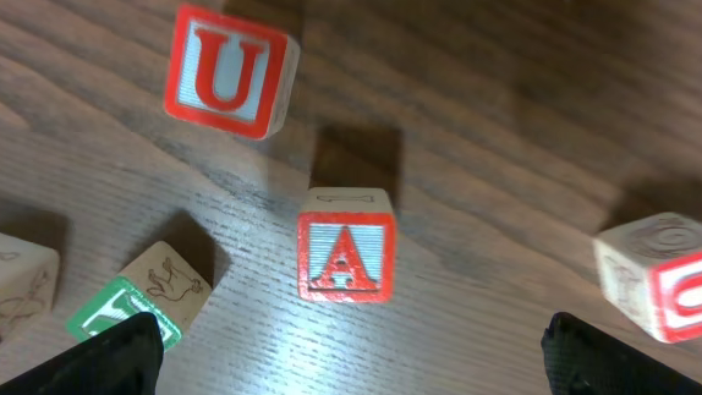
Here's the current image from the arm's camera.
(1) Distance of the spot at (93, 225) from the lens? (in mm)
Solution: 152 millimeters
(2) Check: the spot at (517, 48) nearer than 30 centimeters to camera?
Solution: yep
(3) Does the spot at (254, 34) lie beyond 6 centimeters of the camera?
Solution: yep
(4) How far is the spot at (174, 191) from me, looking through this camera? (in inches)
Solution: 5.8 inches
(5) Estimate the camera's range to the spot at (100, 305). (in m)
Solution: 0.127 meters
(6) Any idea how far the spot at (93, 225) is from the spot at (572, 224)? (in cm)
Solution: 18.4 centimeters
